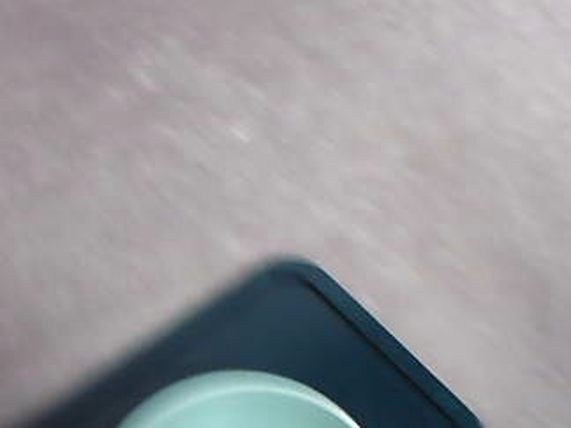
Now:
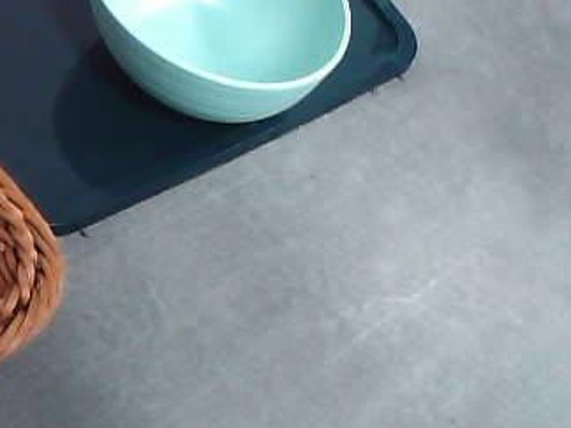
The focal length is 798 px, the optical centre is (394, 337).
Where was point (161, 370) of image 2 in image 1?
out of view
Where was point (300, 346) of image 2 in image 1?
out of view
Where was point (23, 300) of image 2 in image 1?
out of view
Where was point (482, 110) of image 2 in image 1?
out of view
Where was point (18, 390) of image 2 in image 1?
out of view
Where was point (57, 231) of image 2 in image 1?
out of view
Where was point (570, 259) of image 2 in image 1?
out of view
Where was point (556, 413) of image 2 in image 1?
out of view
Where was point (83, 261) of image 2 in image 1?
out of view
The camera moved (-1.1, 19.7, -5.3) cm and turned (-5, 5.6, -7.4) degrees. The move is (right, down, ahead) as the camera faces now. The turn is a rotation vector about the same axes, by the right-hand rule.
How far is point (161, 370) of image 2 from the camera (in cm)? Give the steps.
In image 1: out of view, so can't triangulate
Depth by eye ≈ 33.7 cm
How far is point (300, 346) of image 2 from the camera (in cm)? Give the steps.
In image 1: out of view, so can't triangulate
Depth by eye ≈ 37.0 cm
